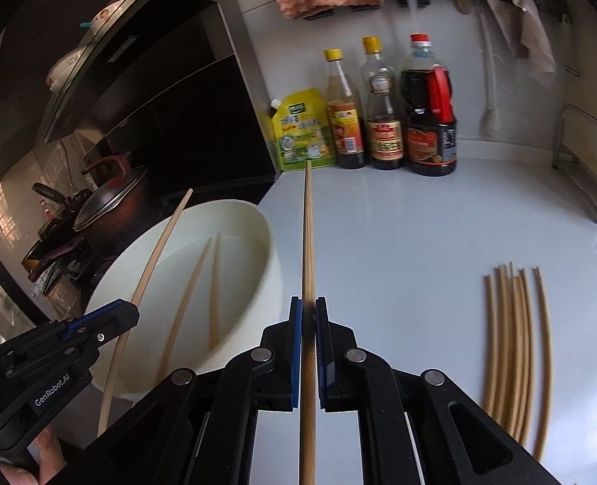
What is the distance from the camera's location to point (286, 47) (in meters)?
0.409

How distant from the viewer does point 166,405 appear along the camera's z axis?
5.1 cm

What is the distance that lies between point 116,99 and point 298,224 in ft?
2.261

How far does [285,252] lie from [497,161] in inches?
18.99

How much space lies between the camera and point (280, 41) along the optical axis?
15.80 inches

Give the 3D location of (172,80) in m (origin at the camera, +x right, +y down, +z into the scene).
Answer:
(-0.296, -0.379, 0.438)

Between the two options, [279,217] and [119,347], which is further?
[279,217]

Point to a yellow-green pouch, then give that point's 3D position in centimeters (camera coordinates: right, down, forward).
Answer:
(302,133), at (0.8, -23.7, 51.2)

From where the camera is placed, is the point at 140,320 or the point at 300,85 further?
the point at 300,85

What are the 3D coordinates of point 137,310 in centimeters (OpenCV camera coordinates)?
(-11.7, 4.8, 15.0)

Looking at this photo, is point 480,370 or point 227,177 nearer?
point 480,370

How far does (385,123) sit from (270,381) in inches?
17.39

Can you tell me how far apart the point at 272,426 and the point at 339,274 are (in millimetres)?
185

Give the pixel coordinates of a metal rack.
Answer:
[586,166]

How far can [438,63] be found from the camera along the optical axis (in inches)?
11.05

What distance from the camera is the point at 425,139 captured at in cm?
36.4

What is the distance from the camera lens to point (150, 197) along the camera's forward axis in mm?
406

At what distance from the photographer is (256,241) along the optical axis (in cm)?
33.9

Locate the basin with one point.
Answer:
(260,224)

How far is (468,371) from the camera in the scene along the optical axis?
0.160 m
